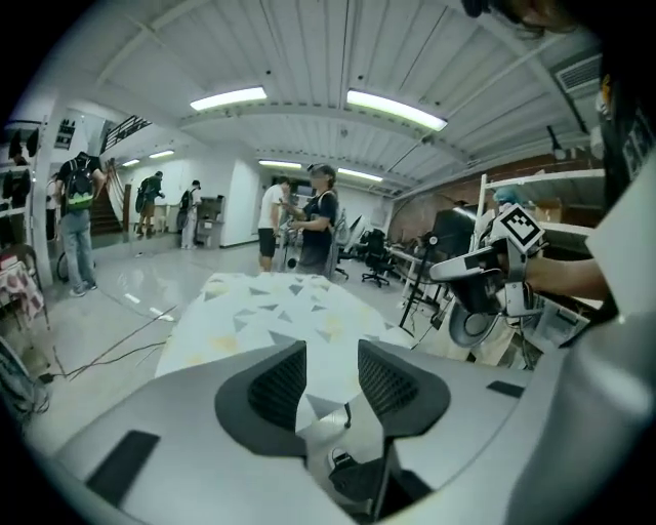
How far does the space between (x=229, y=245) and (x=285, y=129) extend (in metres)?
3.225

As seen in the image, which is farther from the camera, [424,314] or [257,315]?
[424,314]

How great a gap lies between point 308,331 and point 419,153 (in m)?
3.856

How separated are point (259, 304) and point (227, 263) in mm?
2924

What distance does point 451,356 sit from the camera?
45.03 inches

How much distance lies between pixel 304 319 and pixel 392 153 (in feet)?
12.891

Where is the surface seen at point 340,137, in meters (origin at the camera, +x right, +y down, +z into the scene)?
(0.208, -2.716, 2.768)

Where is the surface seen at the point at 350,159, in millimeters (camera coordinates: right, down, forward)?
(520, -2892, 3757)

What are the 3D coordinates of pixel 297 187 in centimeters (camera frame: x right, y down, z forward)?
(-116.7, -272.9, 504.3)

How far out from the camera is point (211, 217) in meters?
3.328

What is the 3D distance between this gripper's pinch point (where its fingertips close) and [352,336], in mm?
371

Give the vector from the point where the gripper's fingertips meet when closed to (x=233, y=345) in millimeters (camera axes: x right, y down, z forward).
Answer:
(-246, 142, 207)

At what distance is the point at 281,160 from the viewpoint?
3874mm

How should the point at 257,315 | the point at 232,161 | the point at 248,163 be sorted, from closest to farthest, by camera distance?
the point at 257,315
the point at 232,161
the point at 248,163

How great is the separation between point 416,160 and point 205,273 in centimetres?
480.1

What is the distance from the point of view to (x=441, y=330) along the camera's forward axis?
150.3 centimetres

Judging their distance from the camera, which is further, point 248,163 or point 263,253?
point 248,163

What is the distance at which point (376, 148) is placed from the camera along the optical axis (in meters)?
2.888

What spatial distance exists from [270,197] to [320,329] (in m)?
2.116

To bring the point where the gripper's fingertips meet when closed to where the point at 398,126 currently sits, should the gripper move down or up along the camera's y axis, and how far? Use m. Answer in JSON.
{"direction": "up", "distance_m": 2.317}

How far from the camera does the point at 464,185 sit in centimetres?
223.3

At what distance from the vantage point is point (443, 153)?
2085 millimetres

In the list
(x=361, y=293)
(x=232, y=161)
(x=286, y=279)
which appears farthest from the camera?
(x=232, y=161)

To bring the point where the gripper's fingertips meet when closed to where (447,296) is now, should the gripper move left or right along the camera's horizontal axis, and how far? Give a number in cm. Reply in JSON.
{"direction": "right", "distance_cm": 177.8}

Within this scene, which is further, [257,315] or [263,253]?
[263,253]

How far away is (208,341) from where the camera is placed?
29.9 cm

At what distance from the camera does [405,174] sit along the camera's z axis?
3842 millimetres
